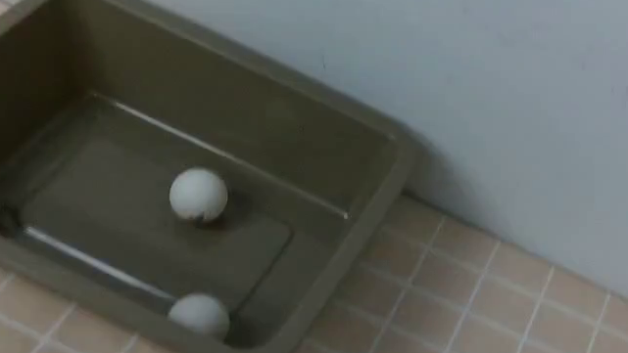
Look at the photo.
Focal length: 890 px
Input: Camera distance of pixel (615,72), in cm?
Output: approx. 52.5 centimeters
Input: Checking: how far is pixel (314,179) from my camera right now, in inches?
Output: approx. 27.1 inches
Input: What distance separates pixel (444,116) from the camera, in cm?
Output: approx. 63.1 centimeters
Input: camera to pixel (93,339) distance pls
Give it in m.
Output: approx. 0.607 meters
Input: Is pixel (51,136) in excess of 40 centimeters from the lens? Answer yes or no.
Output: yes
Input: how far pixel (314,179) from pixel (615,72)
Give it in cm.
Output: approx. 25.4 centimeters
